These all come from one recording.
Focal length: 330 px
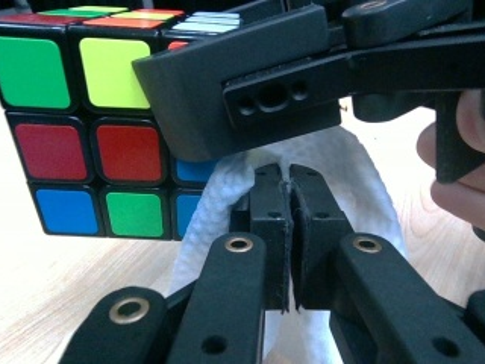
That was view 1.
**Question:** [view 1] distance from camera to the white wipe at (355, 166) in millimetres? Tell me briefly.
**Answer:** Maybe 103 millimetres.

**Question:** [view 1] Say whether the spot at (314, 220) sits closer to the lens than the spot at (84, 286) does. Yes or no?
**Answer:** Yes.

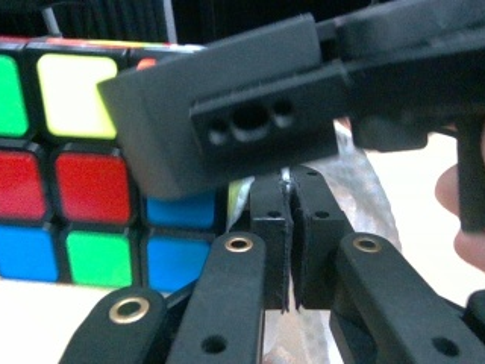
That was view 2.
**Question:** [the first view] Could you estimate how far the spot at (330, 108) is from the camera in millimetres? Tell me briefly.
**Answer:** It's about 62 millimetres away.

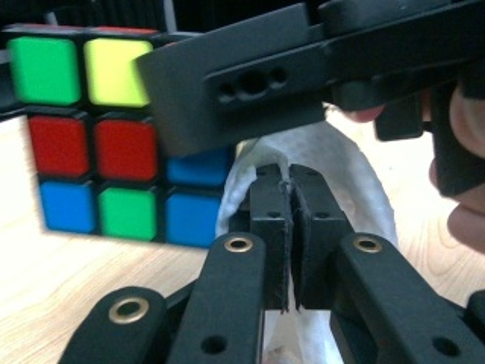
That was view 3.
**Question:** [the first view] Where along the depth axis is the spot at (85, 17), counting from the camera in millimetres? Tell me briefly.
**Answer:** It's 73 millimetres away.

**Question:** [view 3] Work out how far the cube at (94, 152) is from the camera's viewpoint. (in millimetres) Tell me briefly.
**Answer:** Maybe 78 millimetres.

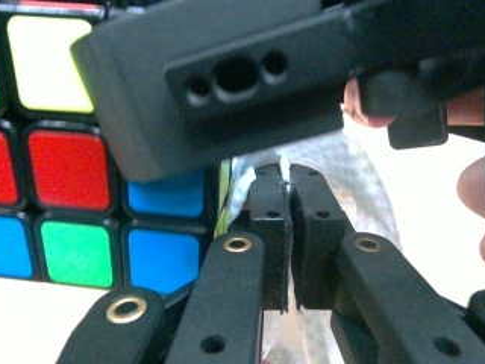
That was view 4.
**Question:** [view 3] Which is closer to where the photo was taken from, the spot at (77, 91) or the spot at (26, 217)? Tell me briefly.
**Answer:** The spot at (77, 91), by the look of it.

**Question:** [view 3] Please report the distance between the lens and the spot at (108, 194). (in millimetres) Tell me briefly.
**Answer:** About 82 millimetres from the camera.

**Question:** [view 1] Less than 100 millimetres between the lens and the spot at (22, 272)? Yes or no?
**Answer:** No.

